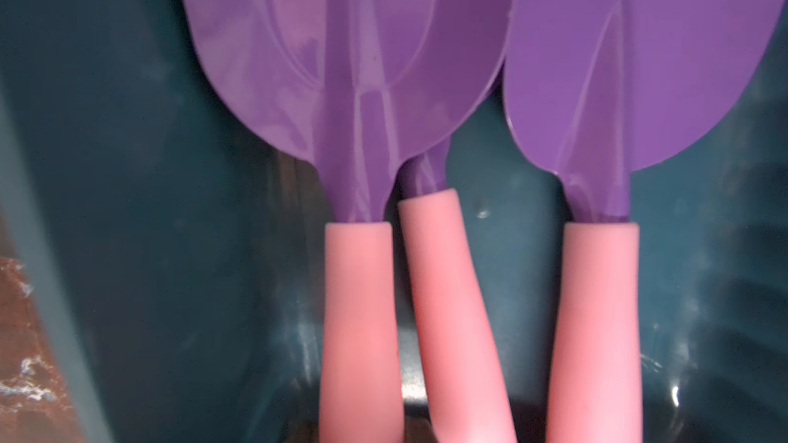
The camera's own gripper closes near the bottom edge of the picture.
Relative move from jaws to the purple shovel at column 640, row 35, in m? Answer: Right: 0.068 meters, up: 0.095 meters, forward: 0.033 meters
